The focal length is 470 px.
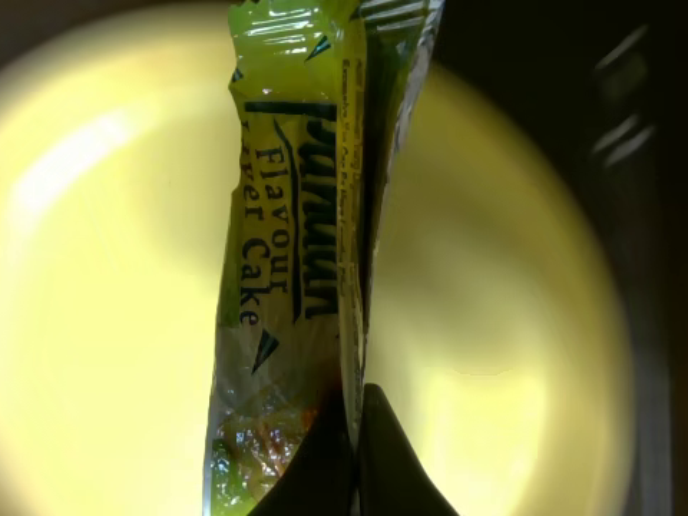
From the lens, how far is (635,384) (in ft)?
0.432

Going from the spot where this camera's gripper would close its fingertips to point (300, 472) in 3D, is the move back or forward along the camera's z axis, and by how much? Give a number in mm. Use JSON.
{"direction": "back", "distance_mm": 29}

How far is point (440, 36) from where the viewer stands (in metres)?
0.126

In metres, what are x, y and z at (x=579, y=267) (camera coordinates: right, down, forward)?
(0.066, 0.003, 0.129)

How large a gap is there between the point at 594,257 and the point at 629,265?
0.033 ft

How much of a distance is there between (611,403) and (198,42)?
154 mm

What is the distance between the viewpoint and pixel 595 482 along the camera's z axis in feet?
0.445

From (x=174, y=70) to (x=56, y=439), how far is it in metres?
0.116

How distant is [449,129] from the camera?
12.9 centimetres

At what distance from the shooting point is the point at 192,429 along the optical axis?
0.465 ft

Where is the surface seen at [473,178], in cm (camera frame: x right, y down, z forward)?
(3.6, -2.2, 13.0)

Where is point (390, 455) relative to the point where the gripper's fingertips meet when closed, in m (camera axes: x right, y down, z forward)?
(0.006, -0.005, -0.025)

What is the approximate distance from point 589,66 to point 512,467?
114 mm

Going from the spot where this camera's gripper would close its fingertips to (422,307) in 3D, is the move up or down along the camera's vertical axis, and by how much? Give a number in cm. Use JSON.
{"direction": "up", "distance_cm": 2.0}

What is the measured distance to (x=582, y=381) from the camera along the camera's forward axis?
13.3 centimetres

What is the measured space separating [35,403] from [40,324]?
0.084ft

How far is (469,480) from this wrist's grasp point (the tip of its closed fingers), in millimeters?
59

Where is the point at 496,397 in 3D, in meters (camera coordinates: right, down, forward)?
(0.044, 0.040, 0.133)

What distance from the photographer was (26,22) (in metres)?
0.134

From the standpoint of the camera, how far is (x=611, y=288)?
12.9cm

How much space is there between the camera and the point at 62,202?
0.132 metres
